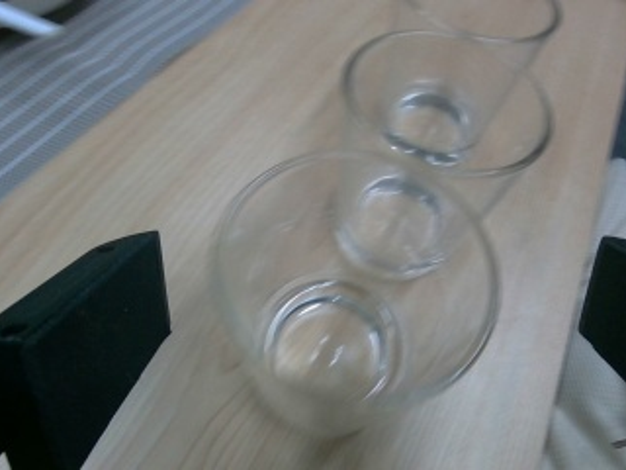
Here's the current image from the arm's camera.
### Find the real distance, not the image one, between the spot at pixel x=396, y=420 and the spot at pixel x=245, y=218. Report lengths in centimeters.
Around 11.1 centimeters.

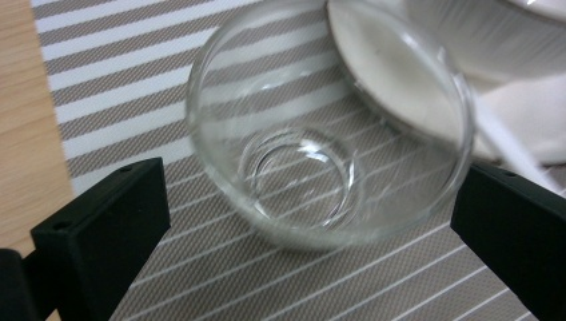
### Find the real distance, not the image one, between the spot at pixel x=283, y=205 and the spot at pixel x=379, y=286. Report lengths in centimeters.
Around 6.1 centimeters.

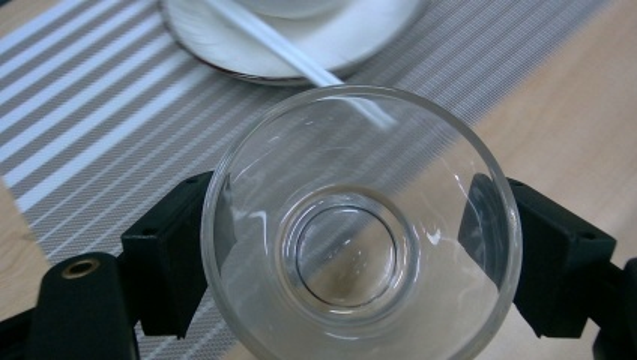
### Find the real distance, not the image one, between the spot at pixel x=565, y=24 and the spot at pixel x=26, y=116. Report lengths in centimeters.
Around 38.3 centimeters.

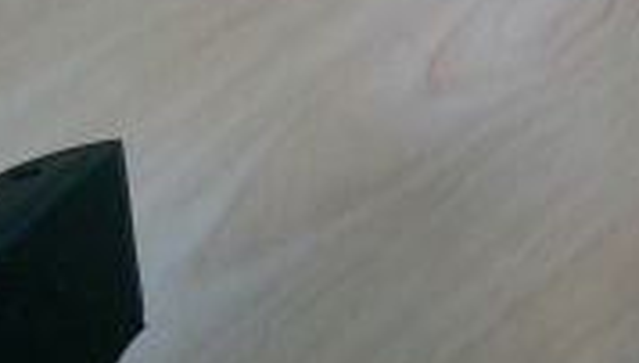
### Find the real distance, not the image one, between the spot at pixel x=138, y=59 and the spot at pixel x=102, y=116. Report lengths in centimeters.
Around 1.5 centimeters.

